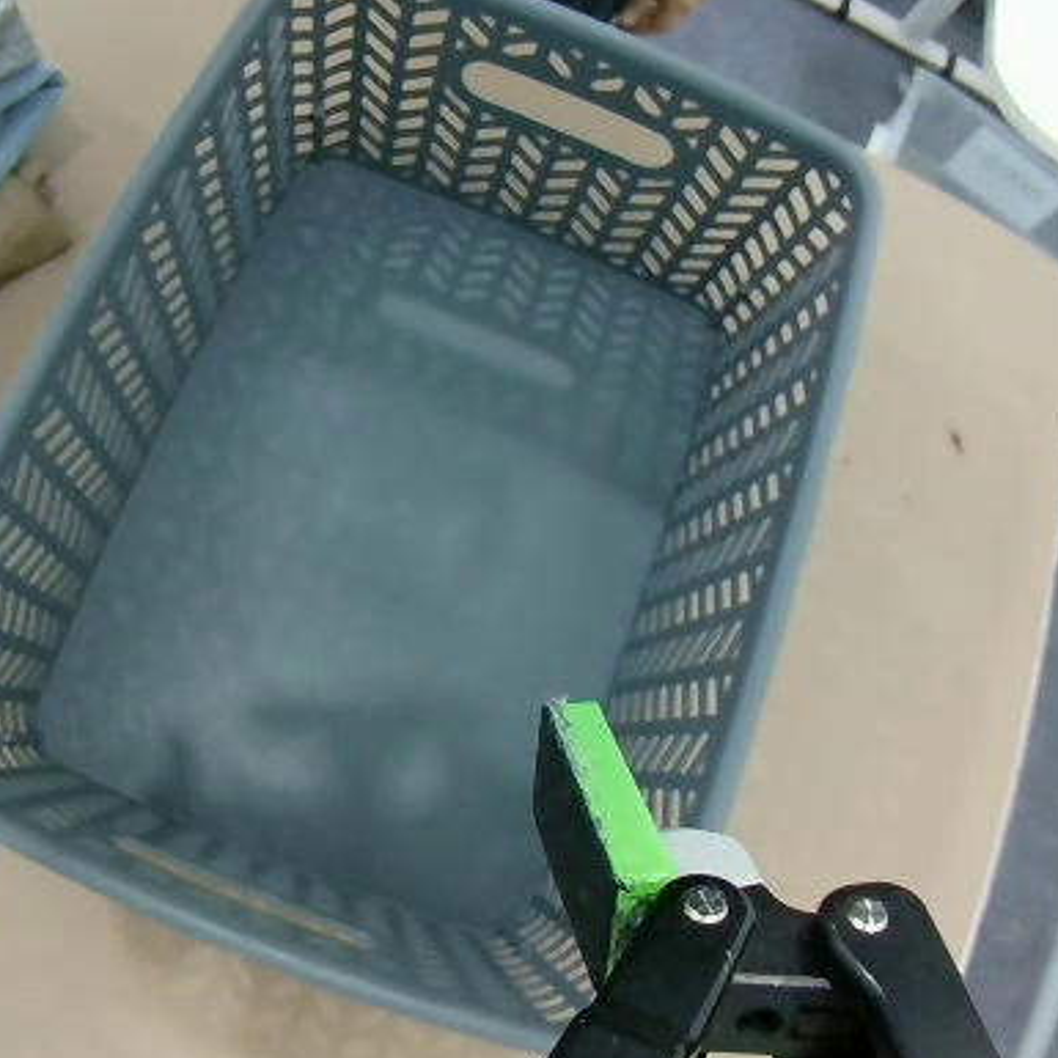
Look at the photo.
| the basket at (504, 284) physical width | 0.232 m. |
| depth to the basket at (504, 284) | 0.428 m. |
